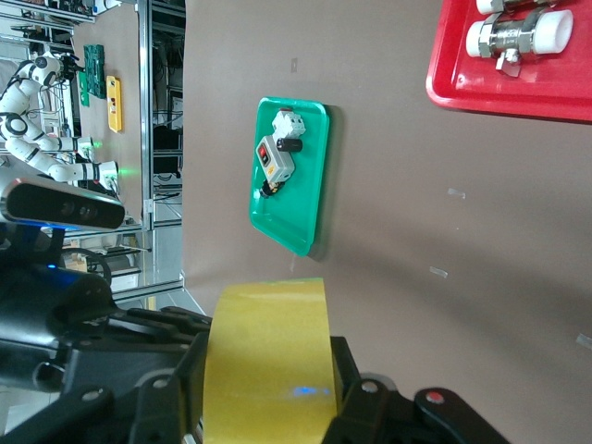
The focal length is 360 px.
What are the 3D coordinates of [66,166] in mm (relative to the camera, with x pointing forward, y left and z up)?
(2337, 1530, 373)

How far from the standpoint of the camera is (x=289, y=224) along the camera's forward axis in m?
0.87

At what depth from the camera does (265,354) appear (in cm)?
15.8

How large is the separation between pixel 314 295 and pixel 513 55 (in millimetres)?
412

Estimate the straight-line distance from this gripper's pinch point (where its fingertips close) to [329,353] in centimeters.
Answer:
2.9

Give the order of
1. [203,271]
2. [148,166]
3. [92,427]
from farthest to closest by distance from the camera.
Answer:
[148,166]
[203,271]
[92,427]

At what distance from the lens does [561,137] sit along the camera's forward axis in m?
0.42

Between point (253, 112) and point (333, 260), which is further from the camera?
point (253, 112)

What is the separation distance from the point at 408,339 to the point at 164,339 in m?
0.50

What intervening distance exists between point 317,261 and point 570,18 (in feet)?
1.91

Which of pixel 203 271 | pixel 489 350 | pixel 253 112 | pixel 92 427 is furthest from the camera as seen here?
pixel 203 271

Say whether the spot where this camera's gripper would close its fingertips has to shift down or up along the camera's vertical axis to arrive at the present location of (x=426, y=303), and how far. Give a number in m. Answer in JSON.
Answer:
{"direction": "down", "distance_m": 0.074}

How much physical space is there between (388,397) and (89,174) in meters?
2.78

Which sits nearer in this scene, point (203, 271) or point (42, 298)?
point (42, 298)

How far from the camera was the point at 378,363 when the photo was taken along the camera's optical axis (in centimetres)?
69.1

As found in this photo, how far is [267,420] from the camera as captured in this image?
0.14 meters

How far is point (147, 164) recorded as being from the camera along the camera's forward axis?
2012 mm

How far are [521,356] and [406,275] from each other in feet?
0.66

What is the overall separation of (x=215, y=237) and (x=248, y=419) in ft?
3.73

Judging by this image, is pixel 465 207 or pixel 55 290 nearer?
pixel 55 290

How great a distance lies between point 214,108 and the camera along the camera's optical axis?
1.16 m

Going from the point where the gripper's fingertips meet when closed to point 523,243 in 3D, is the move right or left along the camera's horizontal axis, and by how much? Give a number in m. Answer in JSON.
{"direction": "right", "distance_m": 0.304}

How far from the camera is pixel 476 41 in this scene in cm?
43.4

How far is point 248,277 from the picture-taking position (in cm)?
109.0

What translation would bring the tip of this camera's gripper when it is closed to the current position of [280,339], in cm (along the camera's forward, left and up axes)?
(-0.3, -0.3, 0.7)

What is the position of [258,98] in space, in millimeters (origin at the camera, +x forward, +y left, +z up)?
(941, 105, 329)

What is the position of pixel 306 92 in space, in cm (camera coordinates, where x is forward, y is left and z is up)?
(78.1, -1.8, 28.5)
